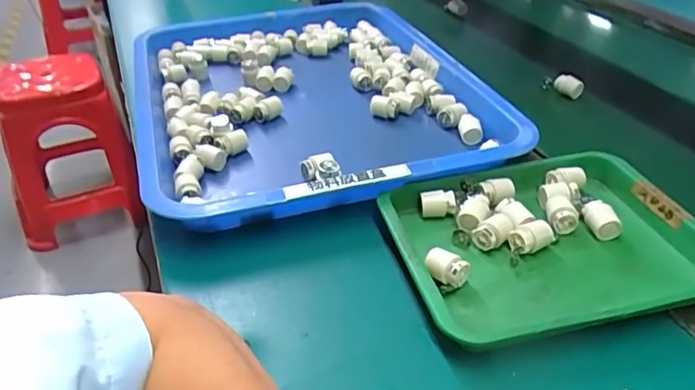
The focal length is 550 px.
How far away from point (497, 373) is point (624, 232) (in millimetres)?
173

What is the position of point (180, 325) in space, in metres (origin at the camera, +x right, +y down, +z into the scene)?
(-0.080, 0.063, 0.262)

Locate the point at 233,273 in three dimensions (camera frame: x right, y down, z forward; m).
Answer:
(-0.085, 0.058, 0.408)

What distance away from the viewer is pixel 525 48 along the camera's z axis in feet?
3.854

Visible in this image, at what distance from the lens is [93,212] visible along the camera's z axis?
157.6 centimetres

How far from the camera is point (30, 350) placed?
0.210 meters

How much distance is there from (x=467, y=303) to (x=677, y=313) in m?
0.135

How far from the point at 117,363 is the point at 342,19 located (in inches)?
24.34

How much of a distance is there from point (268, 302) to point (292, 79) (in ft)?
1.069

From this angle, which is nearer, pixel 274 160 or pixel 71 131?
pixel 274 160

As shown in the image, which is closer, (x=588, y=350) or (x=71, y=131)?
(x=588, y=350)

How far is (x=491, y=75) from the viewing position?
1.185 meters

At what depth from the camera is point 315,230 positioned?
438 mm

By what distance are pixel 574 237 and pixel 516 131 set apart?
116mm

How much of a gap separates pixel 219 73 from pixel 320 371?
0.454 meters

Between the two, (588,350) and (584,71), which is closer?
(588,350)

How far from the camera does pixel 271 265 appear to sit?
409 mm

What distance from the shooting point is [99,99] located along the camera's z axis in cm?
146.8

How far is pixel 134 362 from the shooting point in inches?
9.20

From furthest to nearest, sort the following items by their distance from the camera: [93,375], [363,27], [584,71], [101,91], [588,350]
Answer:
1. [101,91]
2. [584,71]
3. [363,27]
4. [588,350]
5. [93,375]

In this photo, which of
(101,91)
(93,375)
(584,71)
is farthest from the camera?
(101,91)

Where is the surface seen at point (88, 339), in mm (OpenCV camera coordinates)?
(-109, 61, 229)

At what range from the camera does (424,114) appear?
578 millimetres
